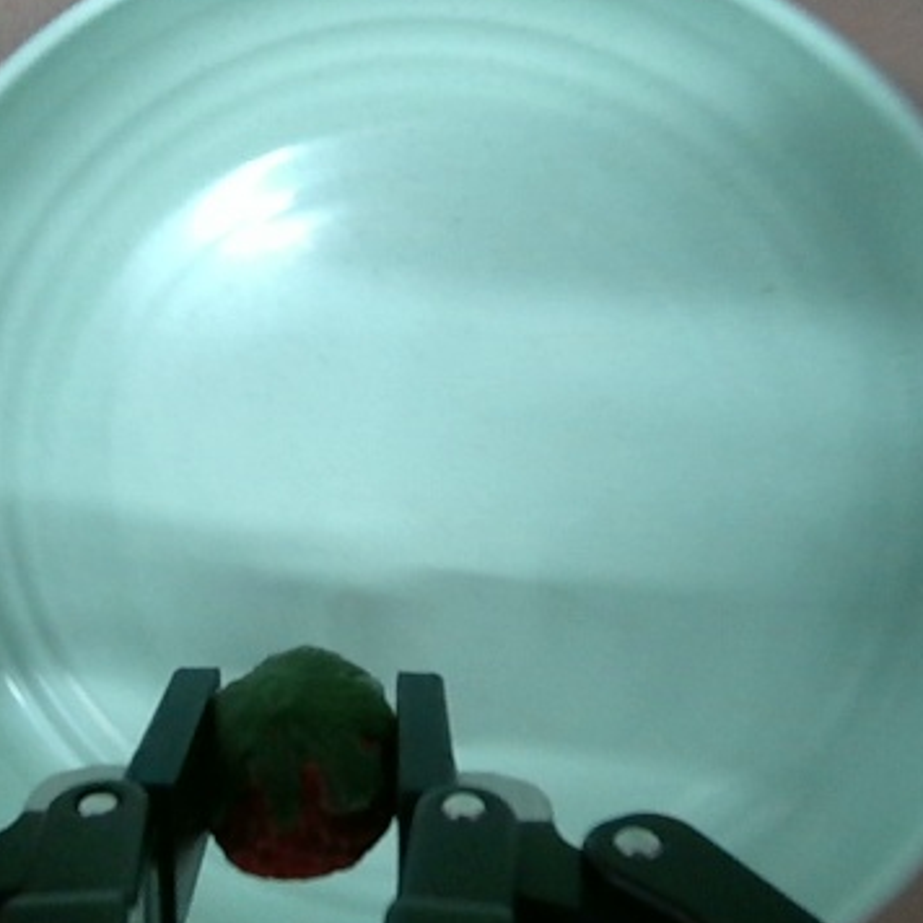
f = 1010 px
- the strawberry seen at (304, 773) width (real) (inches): 1
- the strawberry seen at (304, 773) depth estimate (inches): 5
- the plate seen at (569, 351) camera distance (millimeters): 176
